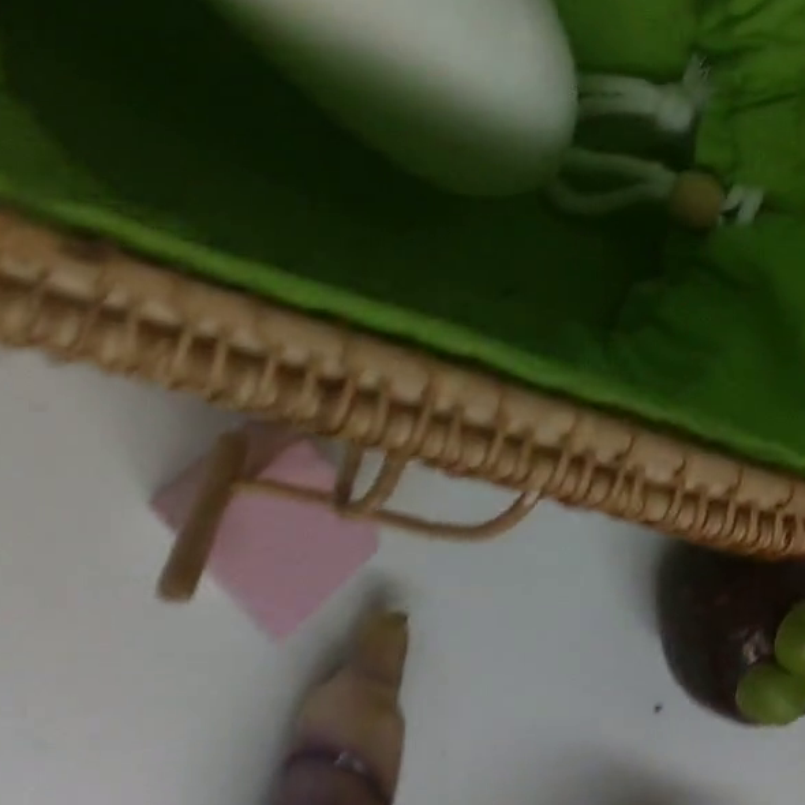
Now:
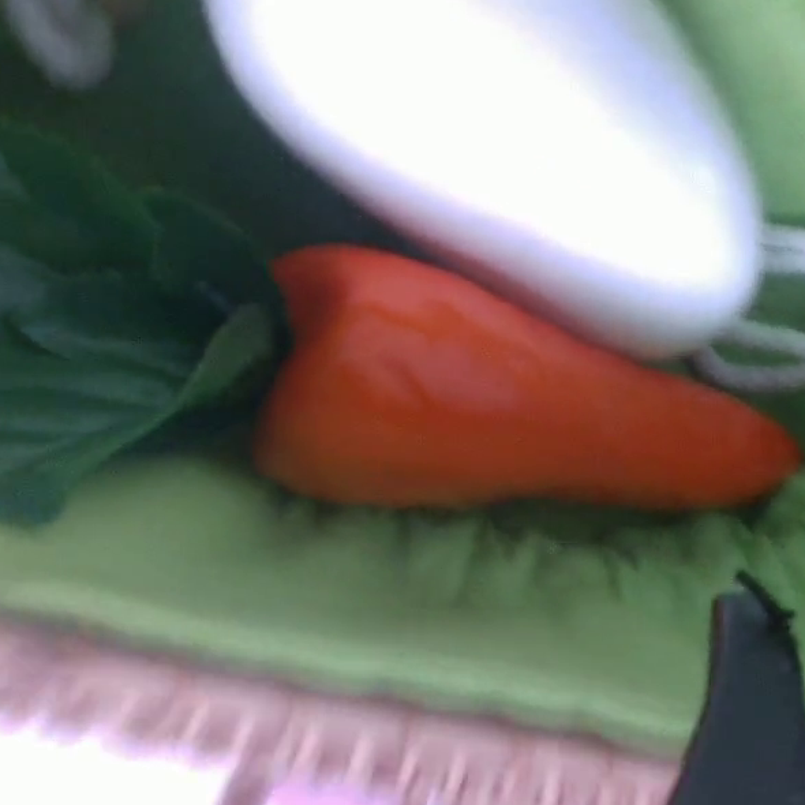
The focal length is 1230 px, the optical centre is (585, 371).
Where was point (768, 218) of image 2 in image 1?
[584, 65]
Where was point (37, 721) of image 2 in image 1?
[76, 307]
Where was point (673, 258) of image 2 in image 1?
[513, 65]
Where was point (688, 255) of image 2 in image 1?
[525, 63]
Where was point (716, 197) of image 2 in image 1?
[543, 16]
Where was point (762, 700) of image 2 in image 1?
on the gripper
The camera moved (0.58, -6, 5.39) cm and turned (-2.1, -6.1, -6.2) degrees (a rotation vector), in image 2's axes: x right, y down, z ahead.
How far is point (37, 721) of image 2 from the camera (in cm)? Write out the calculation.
Match in image 1: (76, 307)
Lens distortion: small
Corrected for the turn = (76, 307) rotated by (2.1, 6.1, 6.2) degrees = (234, 219)
Disparity in y = 219 - 721 = -502 px
Pixels from centre = 219 - 371 = -152 px
Depth = (focal length × move down - pixels from centre × move ahead) / disparity = (1230 × (-6) - (-152) × 5.39) / (-502) = (-7380 - (-819.28)) / (-502) = -6560.72 / (-502) = 13.1 cm
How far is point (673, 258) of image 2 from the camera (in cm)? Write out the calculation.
Match in image 1: (513, 65)
Lens distortion: small
Corrected for the turn = (513, 65) rotated by (2.1, 6.1, 6.2) degrees = (680, 17)
Disparity in y = 17 - 258 = -241 px
Pixels from centre = 17 - 371 = -354 px
Depth = (focal length × move down - pixels from centre × move ahead) / disparity = (1230 × (-6) - (-354) × 5.39) / (-241) = (-7380 - (-1908.06)) / (-241) = -5471.94 / (-241) = 22.7 cm
